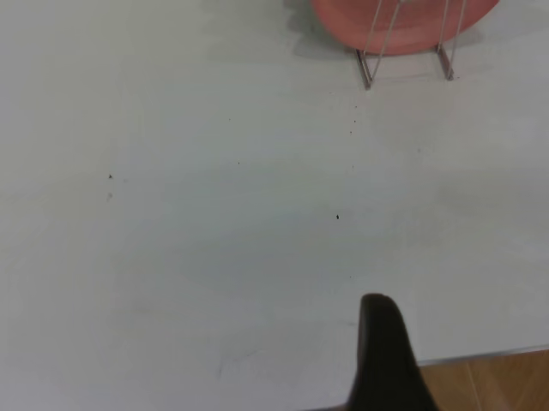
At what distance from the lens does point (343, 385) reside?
40.7 cm

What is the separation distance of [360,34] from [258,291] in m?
0.285

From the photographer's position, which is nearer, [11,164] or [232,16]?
[11,164]

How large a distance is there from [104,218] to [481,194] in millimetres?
343

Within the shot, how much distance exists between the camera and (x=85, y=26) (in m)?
0.590

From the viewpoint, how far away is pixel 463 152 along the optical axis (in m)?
0.501

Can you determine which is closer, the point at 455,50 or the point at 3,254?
the point at 3,254

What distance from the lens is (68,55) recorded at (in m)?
0.571

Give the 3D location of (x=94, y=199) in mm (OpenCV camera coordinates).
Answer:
(-172, -12, 489)

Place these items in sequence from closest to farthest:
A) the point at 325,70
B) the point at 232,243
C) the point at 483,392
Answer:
1. the point at 483,392
2. the point at 232,243
3. the point at 325,70

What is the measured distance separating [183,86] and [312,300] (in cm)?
26.6

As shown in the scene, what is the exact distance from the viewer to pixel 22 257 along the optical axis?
0.465 metres

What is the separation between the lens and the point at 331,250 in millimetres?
459

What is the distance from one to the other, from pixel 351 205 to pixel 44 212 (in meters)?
0.281

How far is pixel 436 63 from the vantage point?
0.553m

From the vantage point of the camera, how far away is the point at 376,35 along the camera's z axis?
0.543 m

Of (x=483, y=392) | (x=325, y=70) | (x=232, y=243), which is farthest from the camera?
(x=325, y=70)

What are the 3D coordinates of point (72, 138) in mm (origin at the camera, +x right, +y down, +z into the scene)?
(-205, -73, 522)

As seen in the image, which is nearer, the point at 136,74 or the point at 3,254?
the point at 3,254

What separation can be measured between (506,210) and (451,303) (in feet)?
0.344

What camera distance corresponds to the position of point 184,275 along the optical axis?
45.3cm

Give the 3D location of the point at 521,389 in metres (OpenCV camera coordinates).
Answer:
(0.184, 0.135, 0.404)

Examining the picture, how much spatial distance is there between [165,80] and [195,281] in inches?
8.93
